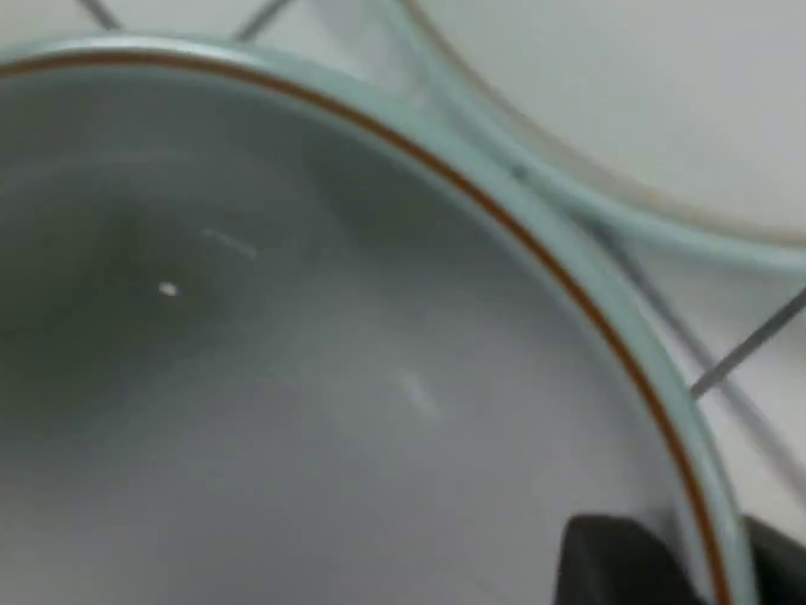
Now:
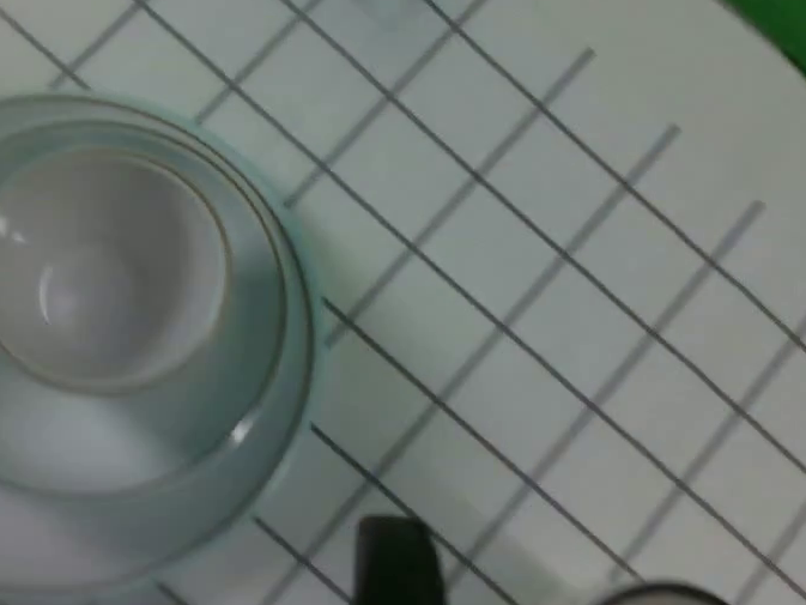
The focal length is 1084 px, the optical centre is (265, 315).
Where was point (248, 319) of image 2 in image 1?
out of view
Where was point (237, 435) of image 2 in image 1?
out of view
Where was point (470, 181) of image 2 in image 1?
out of view
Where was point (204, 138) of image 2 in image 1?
out of view
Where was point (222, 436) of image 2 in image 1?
out of view
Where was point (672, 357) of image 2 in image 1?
out of view
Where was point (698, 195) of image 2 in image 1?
out of view
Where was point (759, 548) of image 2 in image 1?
out of view
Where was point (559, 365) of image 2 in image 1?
out of view
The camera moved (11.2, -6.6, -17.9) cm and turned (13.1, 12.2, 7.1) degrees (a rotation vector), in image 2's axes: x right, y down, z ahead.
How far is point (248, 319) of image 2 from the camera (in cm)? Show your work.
Match in image 1: out of view, so can't triangulate
Depth by eye ≈ 35.4 cm
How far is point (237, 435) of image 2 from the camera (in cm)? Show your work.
Match in image 1: out of view, so can't triangulate
Depth by eye ≈ 34.5 cm
